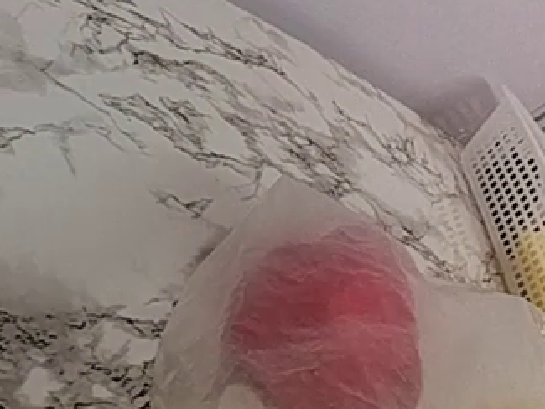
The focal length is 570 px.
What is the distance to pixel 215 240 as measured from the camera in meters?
0.26

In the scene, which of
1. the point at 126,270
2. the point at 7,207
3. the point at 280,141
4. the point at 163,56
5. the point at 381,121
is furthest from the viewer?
the point at 381,121

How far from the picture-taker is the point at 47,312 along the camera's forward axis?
0.583 feet

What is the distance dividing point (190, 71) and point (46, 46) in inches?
3.97

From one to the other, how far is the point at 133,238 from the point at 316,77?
295 mm

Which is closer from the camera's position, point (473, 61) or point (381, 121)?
point (381, 121)

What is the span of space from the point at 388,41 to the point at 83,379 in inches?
19.49

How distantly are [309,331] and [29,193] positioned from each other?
116 millimetres

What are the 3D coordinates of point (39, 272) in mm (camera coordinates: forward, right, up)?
(184, -81, -23)

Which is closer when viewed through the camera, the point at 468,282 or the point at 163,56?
the point at 163,56

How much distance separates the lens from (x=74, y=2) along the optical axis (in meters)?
0.28

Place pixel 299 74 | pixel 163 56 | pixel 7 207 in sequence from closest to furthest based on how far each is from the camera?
1. pixel 7 207
2. pixel 163 56
3. pixel 299 74

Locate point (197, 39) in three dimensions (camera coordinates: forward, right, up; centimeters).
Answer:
(35.9, -4.8, 10.9)

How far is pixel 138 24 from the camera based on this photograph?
31.9cm

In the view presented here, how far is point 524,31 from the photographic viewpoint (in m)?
0.62

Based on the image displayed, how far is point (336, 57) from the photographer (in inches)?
22.41

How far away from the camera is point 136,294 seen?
0.21 metres

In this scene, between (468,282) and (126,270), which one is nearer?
(126,270)

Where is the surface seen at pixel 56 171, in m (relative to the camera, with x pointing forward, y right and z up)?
(0.213, -0.086, 0.014)

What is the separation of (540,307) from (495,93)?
32.1 cm

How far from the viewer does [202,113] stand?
31.6 centimetres

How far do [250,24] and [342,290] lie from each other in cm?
29.3

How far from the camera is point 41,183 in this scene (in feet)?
0.67
